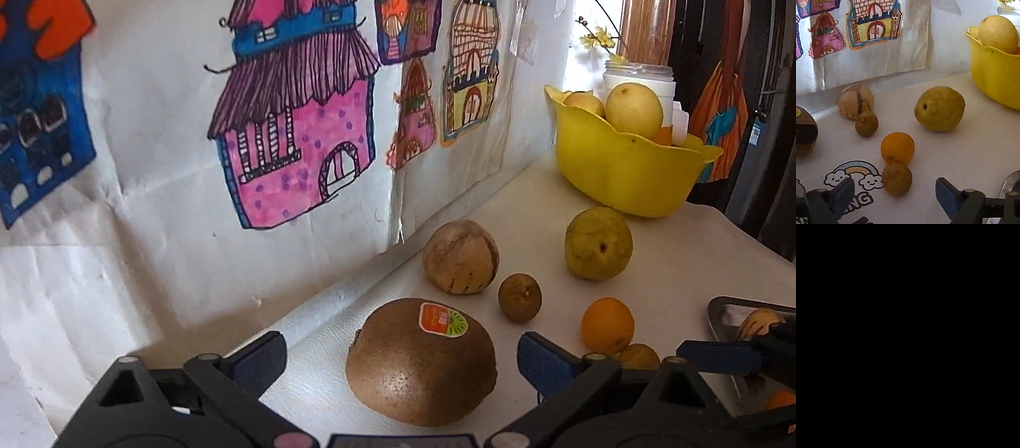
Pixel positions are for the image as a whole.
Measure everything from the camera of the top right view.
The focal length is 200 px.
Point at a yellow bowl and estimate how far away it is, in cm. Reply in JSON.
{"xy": [1014, 83], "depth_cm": 23.0}
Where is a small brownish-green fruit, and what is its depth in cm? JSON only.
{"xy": [897, 179], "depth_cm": 16.0}
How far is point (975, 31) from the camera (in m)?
0.32
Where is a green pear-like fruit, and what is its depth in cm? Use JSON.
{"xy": [939, 109], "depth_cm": 20.5}
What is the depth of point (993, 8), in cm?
31.0
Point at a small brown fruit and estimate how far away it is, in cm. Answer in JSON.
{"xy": [866, 124], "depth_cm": 22.0}
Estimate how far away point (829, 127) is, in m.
0.24
